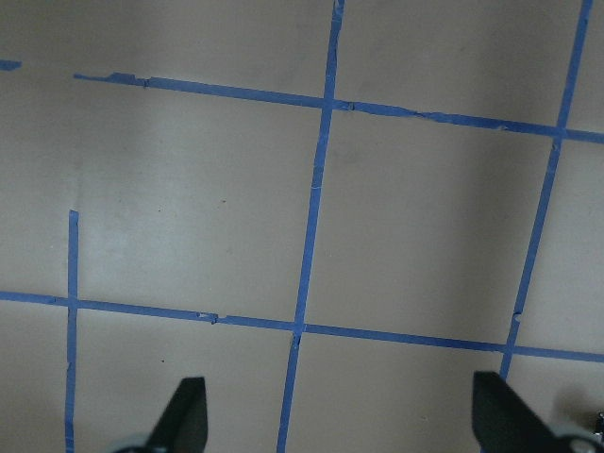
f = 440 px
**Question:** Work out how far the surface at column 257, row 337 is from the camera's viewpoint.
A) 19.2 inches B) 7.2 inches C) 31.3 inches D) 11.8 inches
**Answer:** A)

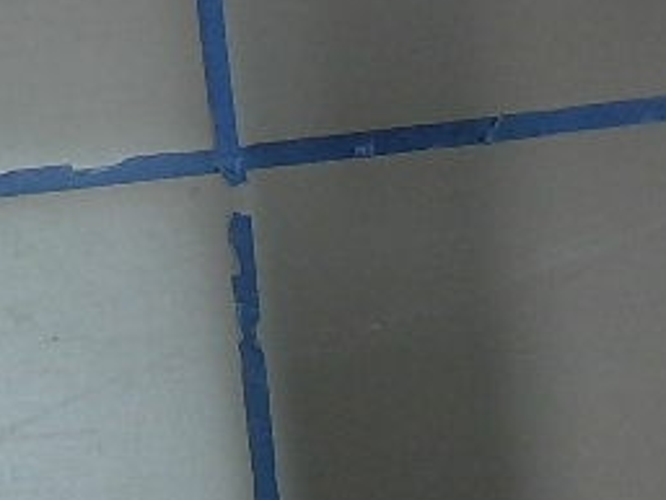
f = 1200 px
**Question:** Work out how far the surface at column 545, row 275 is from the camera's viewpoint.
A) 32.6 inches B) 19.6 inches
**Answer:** B)

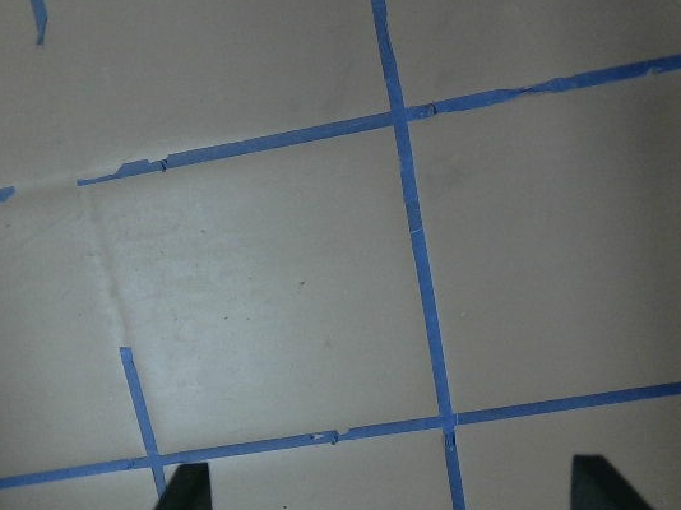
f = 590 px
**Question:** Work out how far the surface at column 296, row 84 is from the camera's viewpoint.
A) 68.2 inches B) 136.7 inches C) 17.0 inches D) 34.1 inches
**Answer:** C)

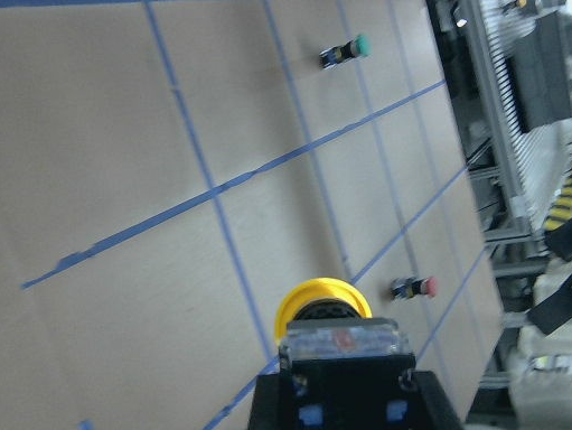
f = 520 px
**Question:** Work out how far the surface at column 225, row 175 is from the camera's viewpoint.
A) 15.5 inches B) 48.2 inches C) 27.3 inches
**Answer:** C)

